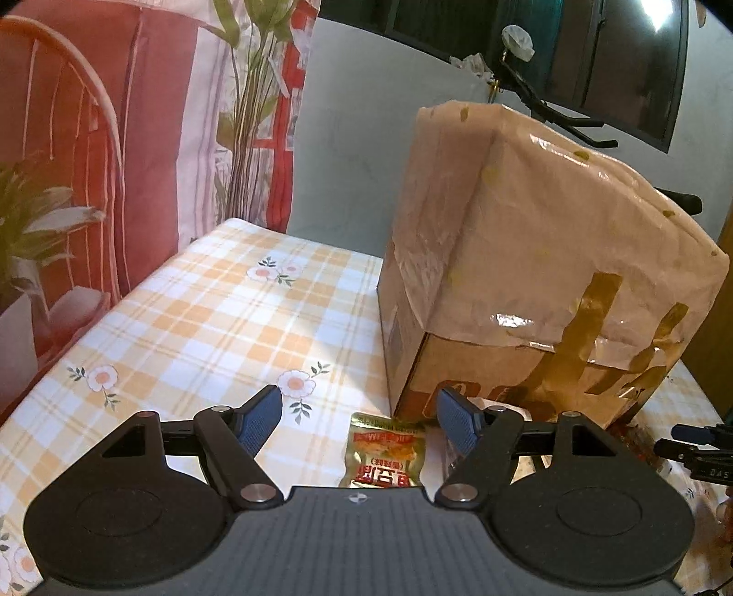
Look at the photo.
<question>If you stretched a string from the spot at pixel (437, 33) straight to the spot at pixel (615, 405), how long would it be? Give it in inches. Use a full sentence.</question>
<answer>The distance of the spot at pixel (437, 33) from the spot at pixel (615, 405) is about 64.6 in.</answer>
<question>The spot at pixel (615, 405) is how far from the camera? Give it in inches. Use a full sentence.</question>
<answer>The depth of the spot at pixel (615, 405) is 7.6 in.</answer>
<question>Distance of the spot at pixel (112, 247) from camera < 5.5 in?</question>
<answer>Nope</answer>
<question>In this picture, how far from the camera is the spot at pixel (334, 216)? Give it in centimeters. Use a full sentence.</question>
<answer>The z-distance from the camera to the spot at pixel (334, 216) is 124.2 cm.</answer>
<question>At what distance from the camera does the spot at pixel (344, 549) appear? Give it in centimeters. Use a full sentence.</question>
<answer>The depth of the spot at pixel (344, 549) is 4.6 cm.</answer>
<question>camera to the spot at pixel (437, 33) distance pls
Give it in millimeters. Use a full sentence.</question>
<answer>In camera coordinates, the spot at pixel (437, 33) has a depth of 1140 mm.</answer>
